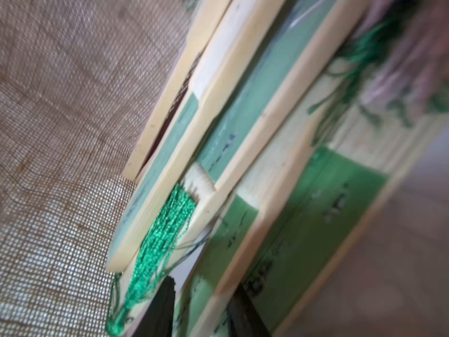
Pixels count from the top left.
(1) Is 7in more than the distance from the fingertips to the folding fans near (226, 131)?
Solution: Yep
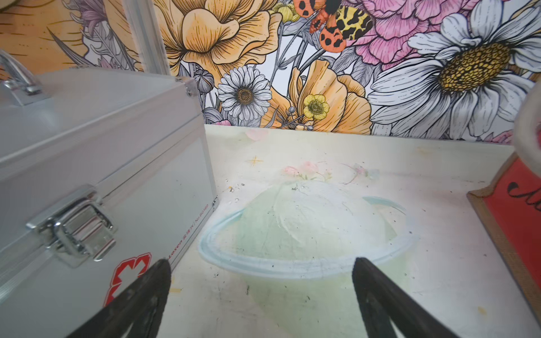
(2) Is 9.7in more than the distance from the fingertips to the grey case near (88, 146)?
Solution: Yep
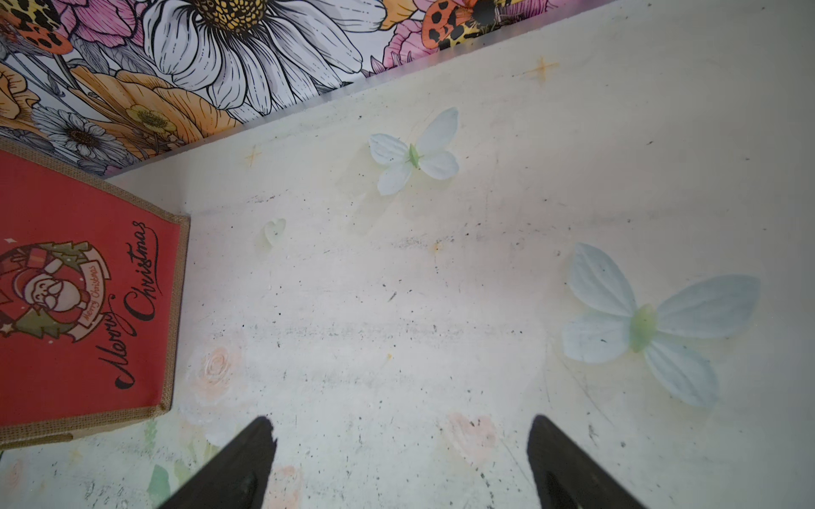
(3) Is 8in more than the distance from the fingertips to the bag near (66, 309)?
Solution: Nope
